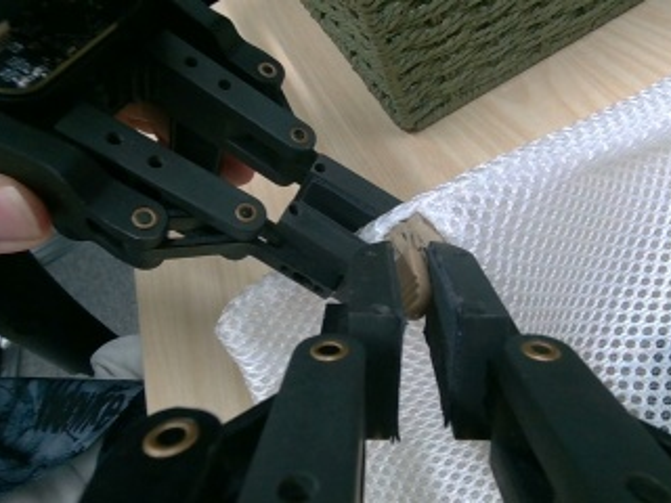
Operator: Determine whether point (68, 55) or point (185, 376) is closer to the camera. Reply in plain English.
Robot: Should be point (68, 55).
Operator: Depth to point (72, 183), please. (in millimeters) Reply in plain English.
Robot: Its depth is about 97 millimetres.
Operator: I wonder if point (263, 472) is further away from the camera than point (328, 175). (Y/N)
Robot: N
